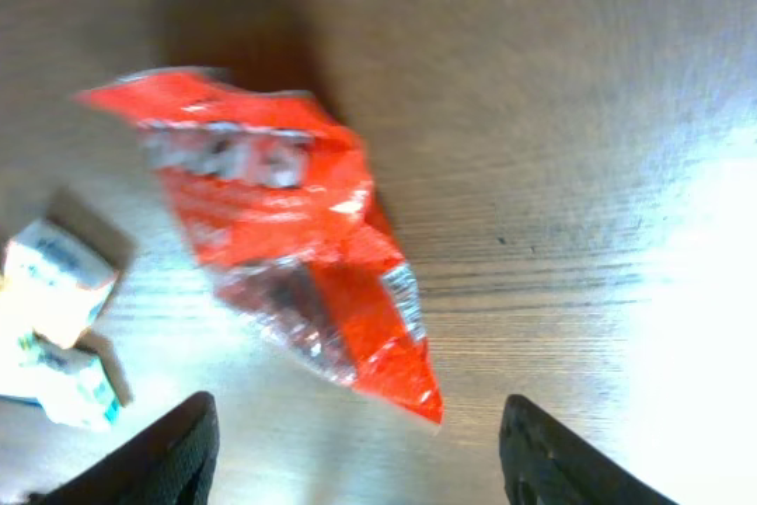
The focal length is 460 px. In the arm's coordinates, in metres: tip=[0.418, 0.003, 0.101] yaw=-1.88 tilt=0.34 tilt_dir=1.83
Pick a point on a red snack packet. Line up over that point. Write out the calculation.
Red snack packet: pixel (258, 163)
Going straight down, the gripper lands at: (438, 184)
Offset right in the image ~ -0.054 m
Offset up in the image ~ 0.022 m
Image right, in the arm's axes = (cos(yaw), sin(yaw)) = (cos(-1.88), sin(-1.88)) = (-0.304, -0.953)
Image up, in the arm's axes = (-sin(yaw), cos(yaw)) = (0.953, -0.304)
Move = offset right * image right + offset up * image up = -0.054 * (-0.304, -0.953) + 0.022 * (0.953, -0.304) = (0.037, 0.045) m
New position = tip + move = (0.418, 0.003) + (0.037, 0.045) = (0.455, 0.048) m
Length of the move = sqrt(0.037**2 + 0.045**2) = 0.058 m
Lined up before moving (within 0.02 m)? 0.058 >= 0.02, so no
